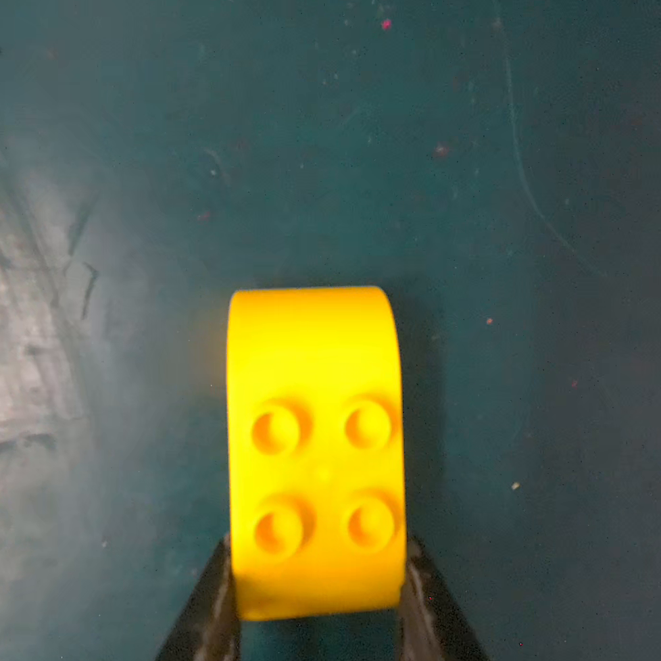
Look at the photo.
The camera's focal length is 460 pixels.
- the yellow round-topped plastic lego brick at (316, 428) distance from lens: 0.084 meters
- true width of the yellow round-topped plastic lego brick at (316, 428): 0.032 meters
